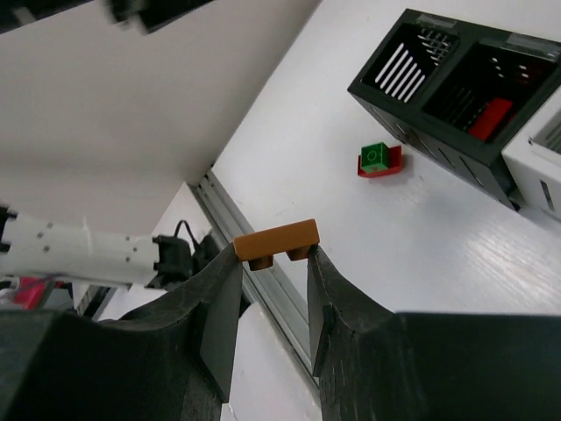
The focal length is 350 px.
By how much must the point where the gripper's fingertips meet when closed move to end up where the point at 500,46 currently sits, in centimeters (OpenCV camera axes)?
(18.8, -15.8, 14.2)

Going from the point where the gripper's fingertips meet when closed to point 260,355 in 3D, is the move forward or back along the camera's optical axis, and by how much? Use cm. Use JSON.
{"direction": "back", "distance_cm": 10.1}

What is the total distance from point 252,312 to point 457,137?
10.91 inches

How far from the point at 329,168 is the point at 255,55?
1.187 feet

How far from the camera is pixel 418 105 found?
1.072 feet

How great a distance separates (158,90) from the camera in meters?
0.69

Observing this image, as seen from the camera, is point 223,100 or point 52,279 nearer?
point 52,279

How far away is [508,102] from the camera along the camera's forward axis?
1.128 ft

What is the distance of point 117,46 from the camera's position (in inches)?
24.45

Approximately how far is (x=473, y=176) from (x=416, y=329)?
1.159 ft

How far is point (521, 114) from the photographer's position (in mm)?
264

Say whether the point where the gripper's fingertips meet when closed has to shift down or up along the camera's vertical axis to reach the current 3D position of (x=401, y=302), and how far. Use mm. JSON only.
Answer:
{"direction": "down", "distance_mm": 94}

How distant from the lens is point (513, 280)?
1.130 ft

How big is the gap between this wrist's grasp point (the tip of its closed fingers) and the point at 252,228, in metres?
0.49

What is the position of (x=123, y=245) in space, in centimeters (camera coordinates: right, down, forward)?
(-24.1, 5.4, 49.8)

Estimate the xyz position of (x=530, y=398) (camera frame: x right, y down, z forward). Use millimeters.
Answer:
(24, 19, 33)

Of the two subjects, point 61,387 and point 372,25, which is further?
point 372,25

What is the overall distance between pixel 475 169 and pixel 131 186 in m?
0.70

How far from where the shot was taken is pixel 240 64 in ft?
2.44

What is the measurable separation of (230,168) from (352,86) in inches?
15.86

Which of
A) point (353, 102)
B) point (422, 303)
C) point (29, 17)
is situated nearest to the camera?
point (29, 17)

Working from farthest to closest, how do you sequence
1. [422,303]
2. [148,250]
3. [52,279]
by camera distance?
[148,250], [52,279], [422,303]

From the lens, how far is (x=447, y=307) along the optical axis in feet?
1.24

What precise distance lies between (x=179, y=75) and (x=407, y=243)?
21.88 inches

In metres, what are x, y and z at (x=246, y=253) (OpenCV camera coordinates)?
(-0.016, 0.017, 0.133)

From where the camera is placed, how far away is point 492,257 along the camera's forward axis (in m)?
0.36

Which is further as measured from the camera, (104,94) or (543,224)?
(104,94)
